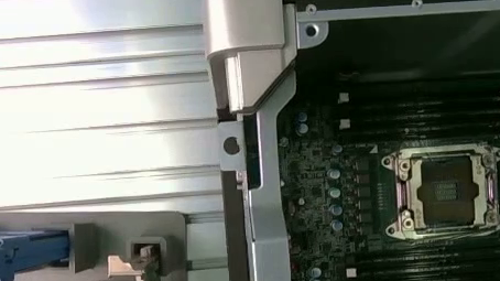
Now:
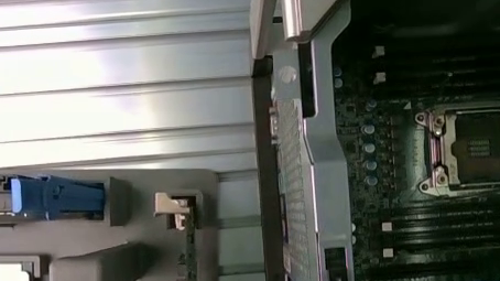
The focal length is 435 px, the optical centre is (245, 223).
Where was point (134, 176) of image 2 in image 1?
[102, 220]
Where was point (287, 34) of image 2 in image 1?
[232, 107]
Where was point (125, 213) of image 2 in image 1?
[93, 254]
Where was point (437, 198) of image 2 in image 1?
[404, 242]
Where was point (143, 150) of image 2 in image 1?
[116, 189]
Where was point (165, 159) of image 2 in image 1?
[137, 199]
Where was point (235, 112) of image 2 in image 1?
[202, 155]
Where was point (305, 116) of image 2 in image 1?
[250, 187]
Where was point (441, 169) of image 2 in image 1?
[407, 213]
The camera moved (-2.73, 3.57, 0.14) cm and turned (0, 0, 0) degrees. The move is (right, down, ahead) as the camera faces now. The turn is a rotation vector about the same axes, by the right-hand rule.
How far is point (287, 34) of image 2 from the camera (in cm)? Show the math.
Same point in image 1: (232, 107)
Lens distortion: small
Corrected for the turn = (232, 107) rotated by (0, 0, 0) degrees = (232, 107)
Disparity in y = 107 - 34 = 73 px
Pixels from centre = 107 - 223 = -116 px
Depth = (focal length * move down - pixels from centre * move ahead) / disparity = (435 * 3.57 - (-116) * 0.14) / 73 = (1552.95 - (-16.24)) / 73 = 1569.19 / 73 = 21.5 cm
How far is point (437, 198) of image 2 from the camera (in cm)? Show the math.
Same point in image 1: (404, 242)
Lens distortion: small
Corrected for the turn = (404, 242) rotated by (0, 0, 0) degrees = (404, 242)
Disparity in y = 242 - 198 = 44 px
Pixels from centre = 242 - 223 = 19 px
Depth = (focal length * move down - pixels from centre * move ahead) / disparity = (435 * 3.57 - 19 * 0.14) / 44 = (1552.95 - 2.66) / 44 = 1550.29 / 44 = 35.2 cm
